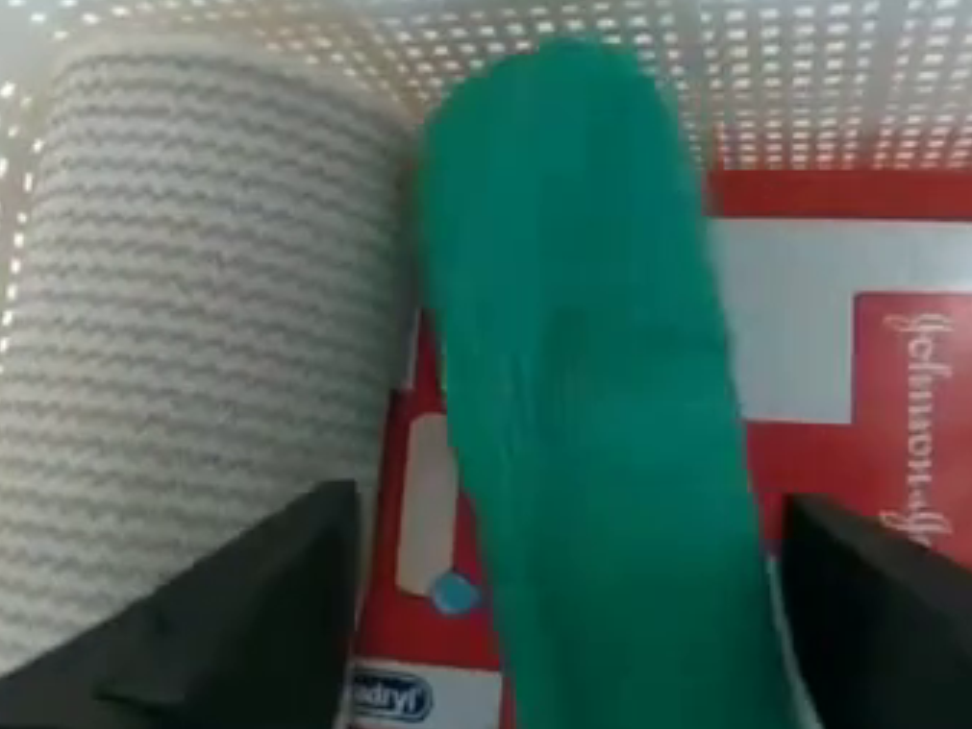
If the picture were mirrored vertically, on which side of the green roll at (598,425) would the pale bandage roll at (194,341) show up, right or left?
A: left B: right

A

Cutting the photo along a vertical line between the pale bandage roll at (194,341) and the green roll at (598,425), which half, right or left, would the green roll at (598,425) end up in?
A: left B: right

B

